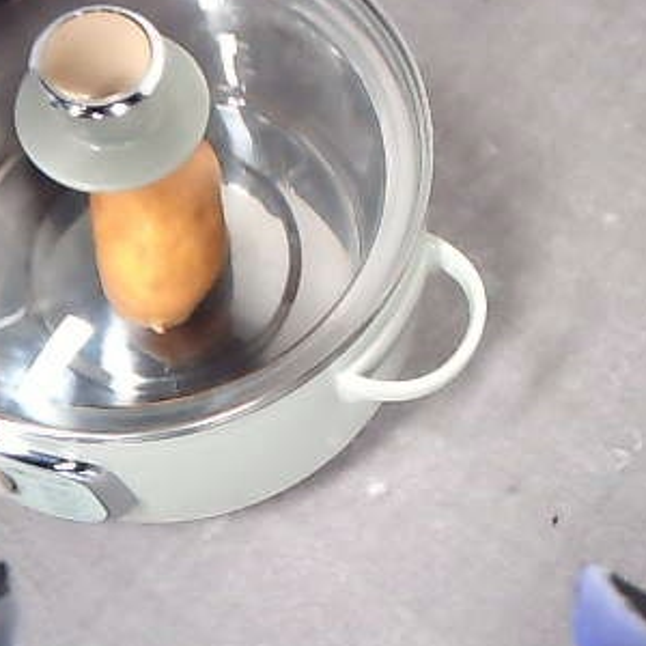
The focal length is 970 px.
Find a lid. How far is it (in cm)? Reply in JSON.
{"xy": [302, 80], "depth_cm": 42.9}
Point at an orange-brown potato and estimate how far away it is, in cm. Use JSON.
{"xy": [162, 233], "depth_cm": 40.7}
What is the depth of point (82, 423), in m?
0.35
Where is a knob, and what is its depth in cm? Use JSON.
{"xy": [97, 91], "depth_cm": 32.6}
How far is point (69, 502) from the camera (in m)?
0.40
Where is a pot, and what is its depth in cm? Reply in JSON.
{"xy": [218, 455], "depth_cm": 37.4}
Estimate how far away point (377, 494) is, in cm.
47.5
